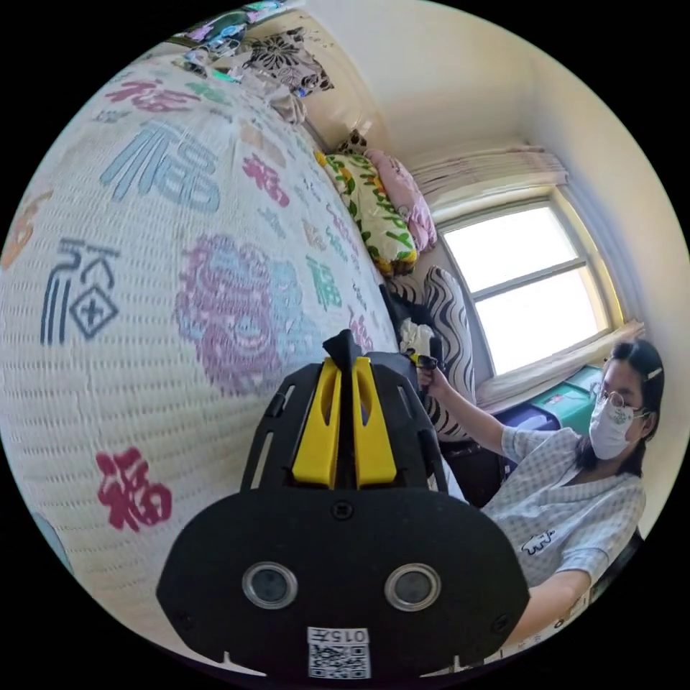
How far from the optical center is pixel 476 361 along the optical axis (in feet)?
4.313

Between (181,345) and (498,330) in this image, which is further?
(498,330)

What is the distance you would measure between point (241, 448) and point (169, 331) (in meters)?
0.097

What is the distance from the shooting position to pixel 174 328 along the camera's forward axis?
0.345 ft

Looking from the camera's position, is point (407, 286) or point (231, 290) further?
point (407, 286)

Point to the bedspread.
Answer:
[180, 237]

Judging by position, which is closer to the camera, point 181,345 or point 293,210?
point 181,345

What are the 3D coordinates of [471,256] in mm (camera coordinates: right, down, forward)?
(1108, -861, 1519)

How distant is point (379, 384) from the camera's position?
0.324ft

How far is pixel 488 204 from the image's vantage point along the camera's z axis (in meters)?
1.317

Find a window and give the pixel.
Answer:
(539, 287)

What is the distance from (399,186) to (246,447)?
4.846 ft

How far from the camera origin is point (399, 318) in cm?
89.2

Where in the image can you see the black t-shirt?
(343, 346)

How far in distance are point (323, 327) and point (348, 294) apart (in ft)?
0.566

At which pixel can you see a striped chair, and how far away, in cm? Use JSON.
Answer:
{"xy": [449, 316], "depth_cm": 100.0}

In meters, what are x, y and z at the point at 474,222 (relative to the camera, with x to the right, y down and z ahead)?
(1.173, -1.214, 1.447)

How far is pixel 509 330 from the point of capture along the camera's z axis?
1385mm

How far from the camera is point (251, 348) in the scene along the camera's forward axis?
0.166 metres

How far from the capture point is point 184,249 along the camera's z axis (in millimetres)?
119

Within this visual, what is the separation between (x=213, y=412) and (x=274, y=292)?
0.486ft
